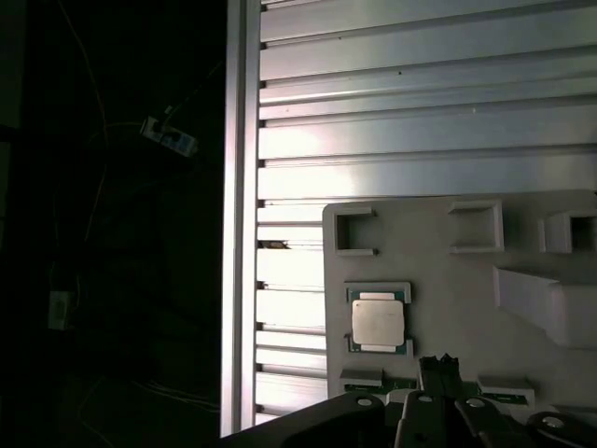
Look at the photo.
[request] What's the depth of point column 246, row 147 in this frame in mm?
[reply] about 361 millimetres
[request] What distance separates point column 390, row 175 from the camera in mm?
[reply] about 326 millimetres
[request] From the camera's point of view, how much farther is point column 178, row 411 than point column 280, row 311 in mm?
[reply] about 851 millimetres
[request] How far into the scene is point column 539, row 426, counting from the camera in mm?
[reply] about 95 millimetres
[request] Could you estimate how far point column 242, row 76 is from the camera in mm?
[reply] about 364 millimetres
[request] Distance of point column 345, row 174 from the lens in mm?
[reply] about 337 millimetres
